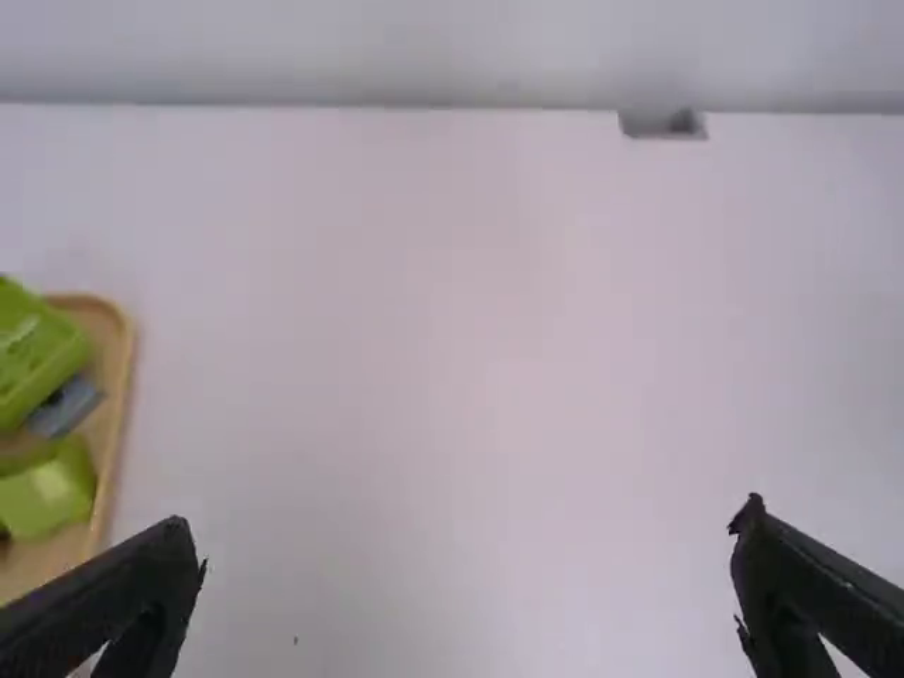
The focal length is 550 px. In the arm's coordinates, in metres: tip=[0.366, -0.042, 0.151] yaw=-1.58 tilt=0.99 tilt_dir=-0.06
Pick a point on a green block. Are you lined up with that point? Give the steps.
Green block: at (48, 488)
Going straight down, the gripper lands at: (437, 622)
Offset right in the image ≈ -0.172 m
Offset up in the image ≈ 0.050 m
Image right, in the arm's axes = (cos(yaw), sin(yaw)) = (cos(-1.58), sin(-1.58)) = (-0.009, -1.000)
Image up, in the arm's axes = (-sin(yaw), cos(yaw)) = (1.000, -0.009)
Move = offset right × image right + offset up × image up = -0.172 × (-0.009, -1.000) + 0.050 × (1.000, -0.009) = (0.052, 0.172) m
Goal = tip + move = (0.366, -0.042) + (0.052, 0.172) = (0.418, 0.130) m
Length of the move = √(0.052² + 0.172²) = 0.180 m
Lined up (within 0.02 m)? 0.180 ≥ 0.02, so no
